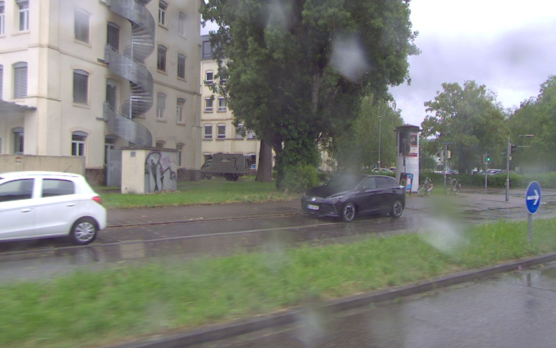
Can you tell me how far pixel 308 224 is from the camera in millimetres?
14493

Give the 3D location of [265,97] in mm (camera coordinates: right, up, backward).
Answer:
(-616, 3337, -19521)

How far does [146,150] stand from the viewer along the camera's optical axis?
2121 centimetres

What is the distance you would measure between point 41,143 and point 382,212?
19.0m

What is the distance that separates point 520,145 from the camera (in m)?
8.34

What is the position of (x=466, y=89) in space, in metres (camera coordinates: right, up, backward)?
(19.57, 8.46, -46.24)

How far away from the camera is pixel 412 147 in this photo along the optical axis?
2703 centimetres

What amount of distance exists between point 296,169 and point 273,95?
3594 millimetres

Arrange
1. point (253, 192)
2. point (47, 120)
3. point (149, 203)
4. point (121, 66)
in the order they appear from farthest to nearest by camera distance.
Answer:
point (121, 66) → point (47, 120) → point (253, 192) → point (149, 203)

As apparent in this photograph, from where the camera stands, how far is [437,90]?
158ft

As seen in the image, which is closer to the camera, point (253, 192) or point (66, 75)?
point (253, 192)

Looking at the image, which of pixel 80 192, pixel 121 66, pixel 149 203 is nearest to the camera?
pixel 80 192

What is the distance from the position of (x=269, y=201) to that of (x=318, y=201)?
11.6 feet

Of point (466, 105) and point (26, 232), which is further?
point (466, 105)

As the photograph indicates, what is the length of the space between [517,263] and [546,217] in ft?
17.6

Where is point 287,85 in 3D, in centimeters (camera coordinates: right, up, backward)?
(40, 394, -1998)

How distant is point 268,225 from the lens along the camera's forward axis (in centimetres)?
1229

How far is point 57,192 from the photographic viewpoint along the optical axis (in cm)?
866

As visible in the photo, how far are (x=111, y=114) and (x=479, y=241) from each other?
2501cm

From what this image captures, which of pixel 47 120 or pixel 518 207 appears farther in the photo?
pixel 47 120

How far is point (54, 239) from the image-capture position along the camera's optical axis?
8886 millimetres

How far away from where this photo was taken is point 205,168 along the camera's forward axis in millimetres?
52509

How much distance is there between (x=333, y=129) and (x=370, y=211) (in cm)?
641
